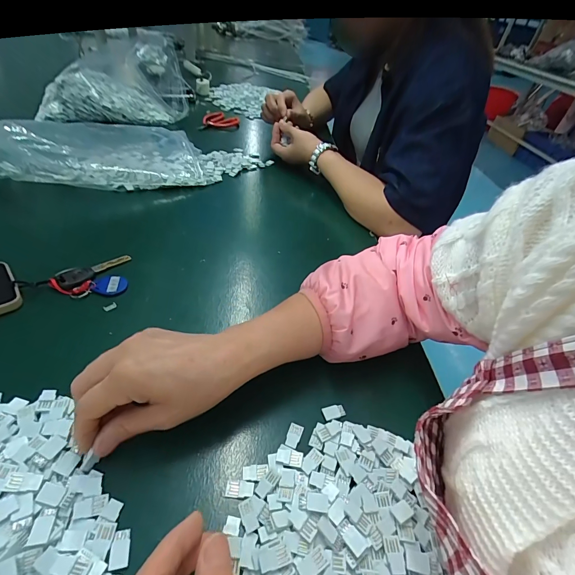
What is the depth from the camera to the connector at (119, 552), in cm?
21.5
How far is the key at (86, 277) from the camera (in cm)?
38.8
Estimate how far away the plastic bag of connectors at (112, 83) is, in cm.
72.8
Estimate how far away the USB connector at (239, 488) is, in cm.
24.7
